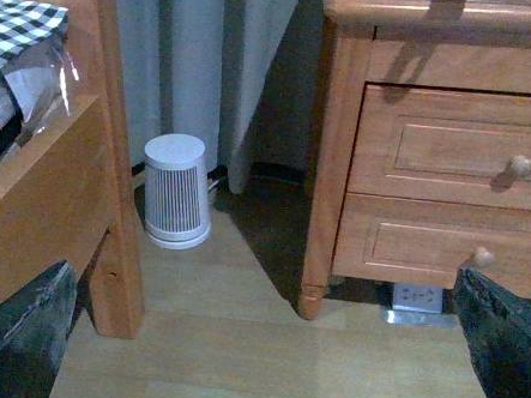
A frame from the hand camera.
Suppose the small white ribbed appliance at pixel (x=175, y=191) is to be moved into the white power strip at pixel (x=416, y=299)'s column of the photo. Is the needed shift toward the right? yes
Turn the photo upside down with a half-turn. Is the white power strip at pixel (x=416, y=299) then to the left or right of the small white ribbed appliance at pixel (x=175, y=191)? left
